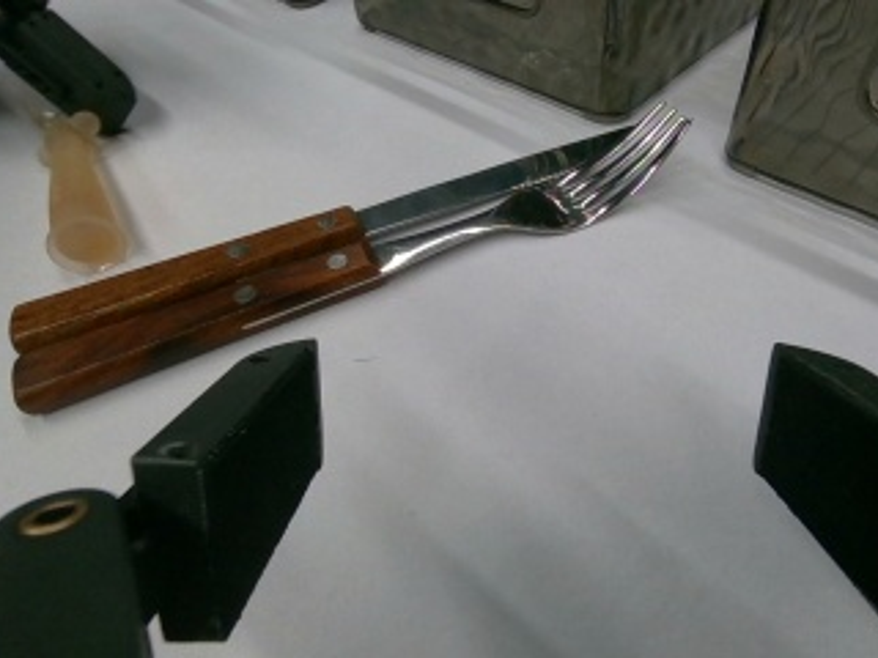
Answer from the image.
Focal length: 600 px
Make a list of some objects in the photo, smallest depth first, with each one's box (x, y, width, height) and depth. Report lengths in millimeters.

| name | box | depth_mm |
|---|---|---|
| wooden handled knife | [11, 129, 617, 285] | 153 |
| beige plastic tube | [41, 112, 88, 162] | 180 |
| gray transparent plastic bin | [354, 0, 406, 118] | 200 |

